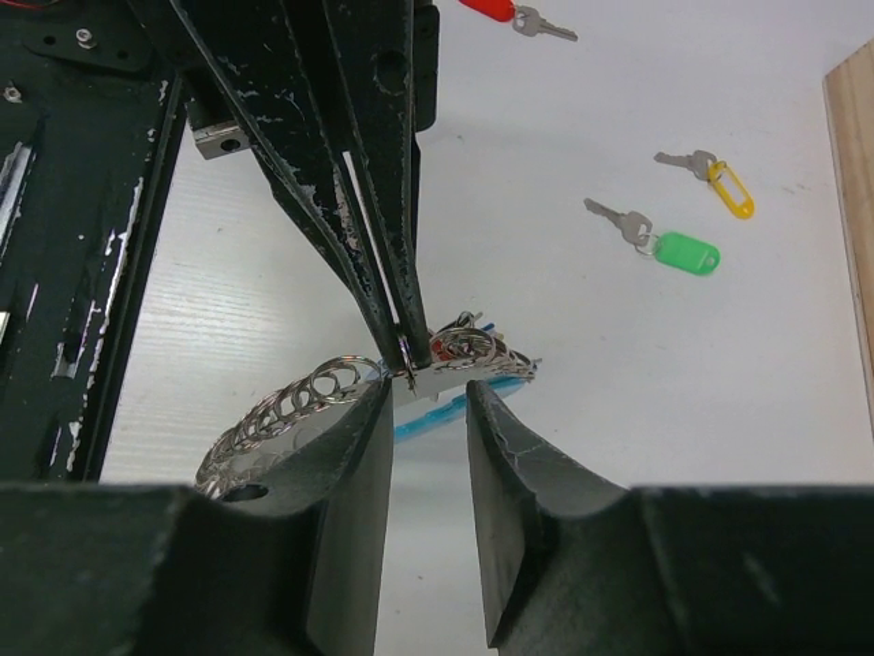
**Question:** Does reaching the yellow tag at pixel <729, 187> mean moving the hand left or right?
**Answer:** Right.

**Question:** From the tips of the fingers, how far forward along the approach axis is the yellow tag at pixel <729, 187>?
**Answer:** 0.254 meters.

